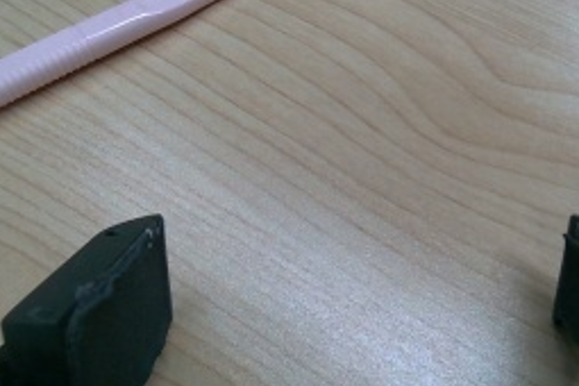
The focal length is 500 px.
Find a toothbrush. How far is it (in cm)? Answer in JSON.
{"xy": [69, 51], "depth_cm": 13.4}
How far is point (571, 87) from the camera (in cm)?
13.3
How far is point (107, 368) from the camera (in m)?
0.067
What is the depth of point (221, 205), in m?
0.116
